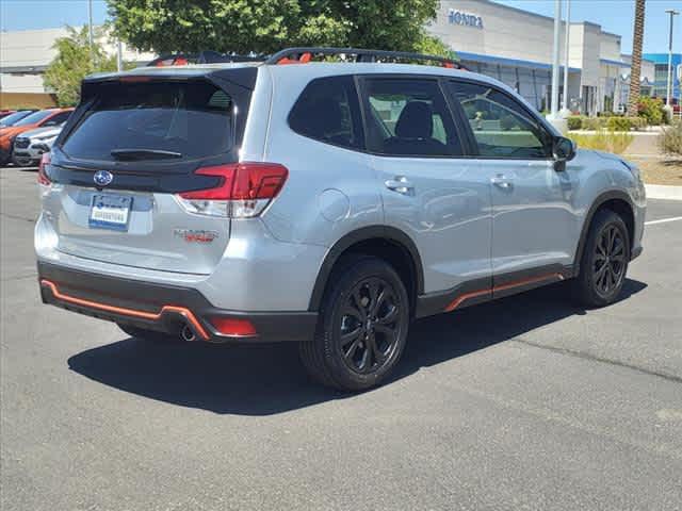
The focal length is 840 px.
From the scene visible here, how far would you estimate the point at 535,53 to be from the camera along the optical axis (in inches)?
2630

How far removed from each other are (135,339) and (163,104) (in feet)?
7.24

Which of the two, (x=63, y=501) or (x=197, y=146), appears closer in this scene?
(x=63, y=501)

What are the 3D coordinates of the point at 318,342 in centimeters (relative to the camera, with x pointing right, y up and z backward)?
(-13, -48, -464)

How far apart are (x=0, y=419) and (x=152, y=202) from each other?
5.00 ft

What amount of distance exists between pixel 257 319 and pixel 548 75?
66883 millimetres

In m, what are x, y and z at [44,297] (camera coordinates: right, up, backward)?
(-1.80, -0.26, -5.07)

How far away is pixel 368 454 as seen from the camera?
13.3ft

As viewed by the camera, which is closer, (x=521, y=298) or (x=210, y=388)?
(x=210, y=388)

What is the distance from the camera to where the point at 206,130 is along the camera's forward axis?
4.43 metres

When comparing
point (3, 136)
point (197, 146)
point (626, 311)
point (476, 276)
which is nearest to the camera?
point (197, 146)

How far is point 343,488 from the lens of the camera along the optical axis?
3719 mm

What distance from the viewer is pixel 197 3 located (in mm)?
23172

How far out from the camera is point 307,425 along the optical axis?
14.6 feet

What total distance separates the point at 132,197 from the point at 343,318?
134cm

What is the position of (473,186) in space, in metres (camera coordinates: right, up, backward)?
(0.86, 0.44, -5.39)

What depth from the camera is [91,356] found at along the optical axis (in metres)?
5.85

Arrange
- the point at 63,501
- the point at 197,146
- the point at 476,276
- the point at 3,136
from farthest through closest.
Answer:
the point at 3,136 > the point at 476,276 > the point at 197,146 > the point at 63,501

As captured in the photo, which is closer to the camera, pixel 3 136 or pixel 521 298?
pixel 521 298

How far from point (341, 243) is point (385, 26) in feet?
71.7

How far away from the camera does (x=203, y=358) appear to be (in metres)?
5.76

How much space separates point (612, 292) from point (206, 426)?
3.92 meters

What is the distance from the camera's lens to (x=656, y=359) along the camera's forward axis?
552 cm
